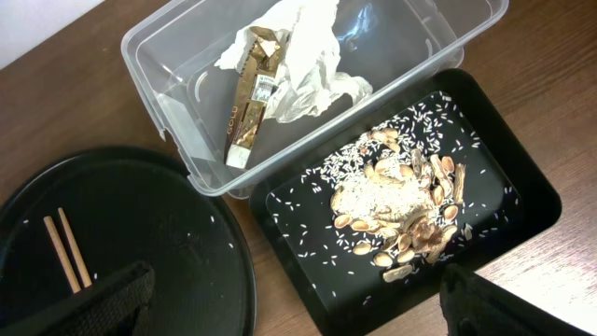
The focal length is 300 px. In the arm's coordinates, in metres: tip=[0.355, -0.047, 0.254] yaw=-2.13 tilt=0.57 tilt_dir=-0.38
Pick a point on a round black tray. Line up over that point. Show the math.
Round black tray: pixel (141, 244)
Spot straight below the gripper: (322, 226)
Gap right in the picture ≈ -0.222 m
Gap up in the picture ≈ -0.024 m
Picture right, in the arm's axes = (cos(yaw), sin(yaw)) = (cos(-2.13), sin(-2.13)) = (-0.531, -0.848)
Picture up, in the arm's axes = (-sin(yaw), cos(yaw)) = (0.848, -0.531)
Move = gap right × picture right + gap up × picture up = -0.222 × (-0.531, -0.848) + (-0.024) × (0.848, -0.531) = (0.098, 0.201) m
New position = tip + move = (0.355, -0.047) + (0.098, 0.201) = (0.453, 0.154) m
Distance to move = √(0.098² + 0.201²) = 0.224 m
Lined up to begin with (within 0.02 m)? 0.224 ≥ 0.02, so no
